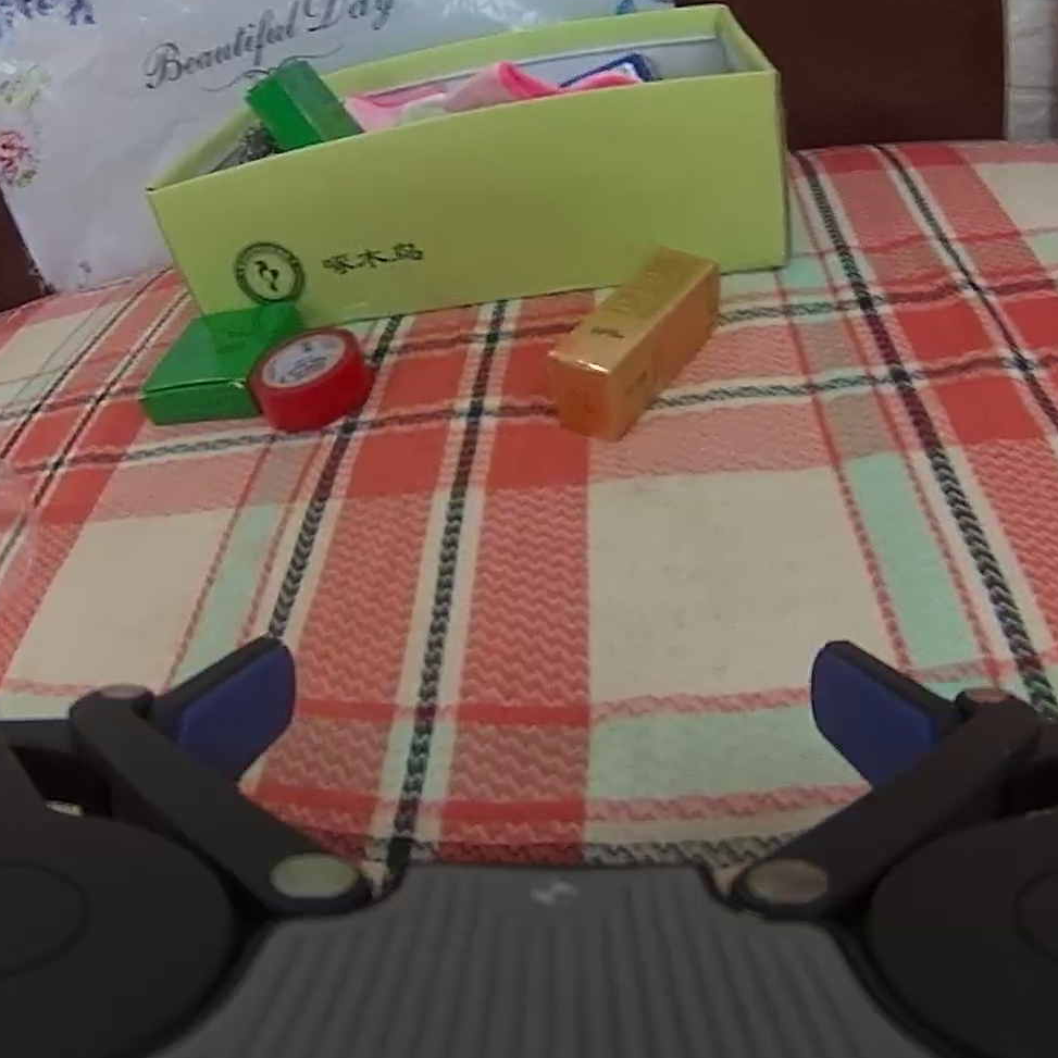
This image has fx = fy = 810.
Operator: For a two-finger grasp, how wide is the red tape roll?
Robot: Around 0.044 m, I'd say.
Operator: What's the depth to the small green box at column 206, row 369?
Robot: Somewhere near 0.321 m.
